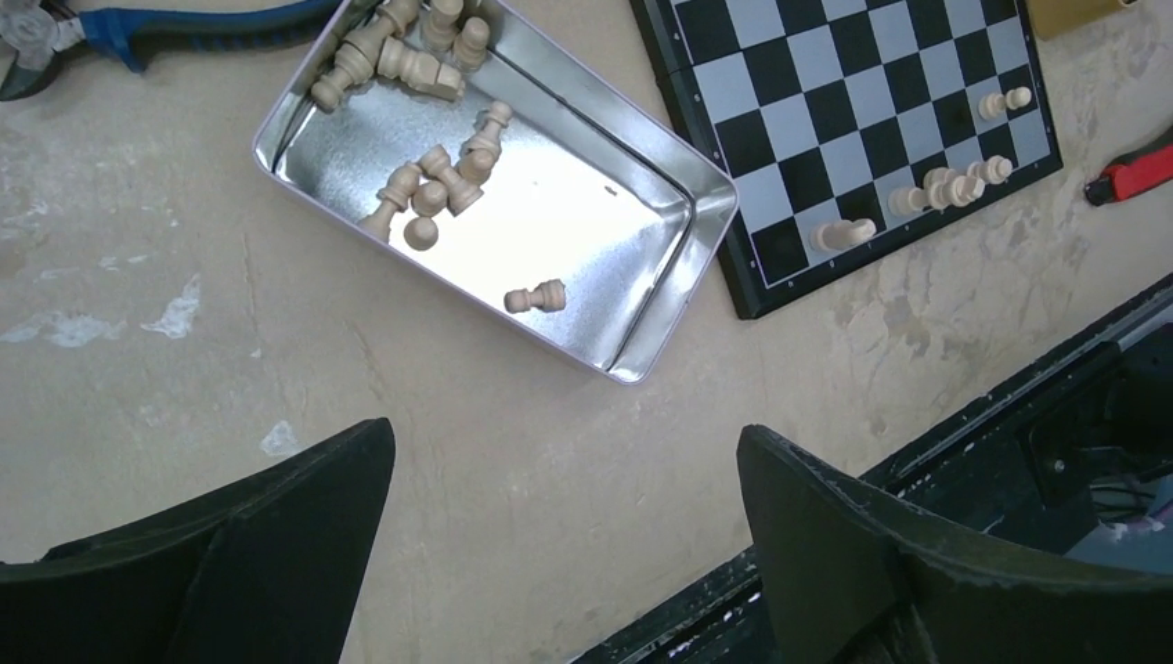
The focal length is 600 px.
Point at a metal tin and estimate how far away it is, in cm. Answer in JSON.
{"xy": [605, 210], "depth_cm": 32.1}
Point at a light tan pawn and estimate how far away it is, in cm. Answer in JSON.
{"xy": [544, 298], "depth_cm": 30.5}
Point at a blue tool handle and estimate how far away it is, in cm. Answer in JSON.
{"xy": [115, 28], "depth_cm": 22.8}
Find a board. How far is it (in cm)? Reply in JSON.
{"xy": [825, 90], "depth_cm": 34.8}
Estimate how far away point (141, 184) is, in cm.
25.2
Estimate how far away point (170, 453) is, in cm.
26.1
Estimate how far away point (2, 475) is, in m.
0.24
